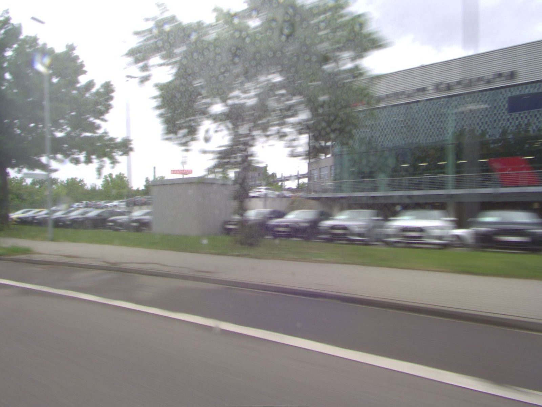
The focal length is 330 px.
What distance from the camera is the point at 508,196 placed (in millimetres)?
22700

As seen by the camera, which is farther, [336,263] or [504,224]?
[504,224]

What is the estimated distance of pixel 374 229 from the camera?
13.0 meters

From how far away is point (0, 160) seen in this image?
22.1 meters

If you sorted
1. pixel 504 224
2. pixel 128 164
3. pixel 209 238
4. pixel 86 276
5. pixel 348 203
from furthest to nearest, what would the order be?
pixel 348 203 > pixel 128 164 > pixel 209 238 > pixel 504 224 > pixel 86 276

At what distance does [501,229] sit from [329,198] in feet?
67.3

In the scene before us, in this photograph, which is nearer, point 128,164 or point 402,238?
point 402,238

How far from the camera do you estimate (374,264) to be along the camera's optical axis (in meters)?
7.99

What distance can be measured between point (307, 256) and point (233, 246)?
3.24 m

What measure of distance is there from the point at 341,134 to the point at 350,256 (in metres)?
3.97

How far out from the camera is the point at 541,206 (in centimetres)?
5292

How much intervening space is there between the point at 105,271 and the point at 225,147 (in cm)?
547

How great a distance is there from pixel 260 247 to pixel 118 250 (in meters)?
5.10

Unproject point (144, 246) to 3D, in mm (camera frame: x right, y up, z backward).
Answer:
(-4793, -1565, -12530)

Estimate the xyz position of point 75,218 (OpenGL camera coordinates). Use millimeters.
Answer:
(-13627, -1003, -22972)

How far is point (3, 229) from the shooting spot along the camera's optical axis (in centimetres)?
2157

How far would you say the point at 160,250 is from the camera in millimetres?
11751

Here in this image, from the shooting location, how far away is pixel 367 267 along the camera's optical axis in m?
7.78

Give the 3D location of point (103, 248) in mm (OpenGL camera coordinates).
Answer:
(-6306, -1622, -12397)

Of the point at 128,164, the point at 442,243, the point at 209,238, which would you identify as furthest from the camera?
the point at 128,164

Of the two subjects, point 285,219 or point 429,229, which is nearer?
point 429,229

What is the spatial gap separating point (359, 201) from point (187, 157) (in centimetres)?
1904

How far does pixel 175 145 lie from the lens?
10.0 metres
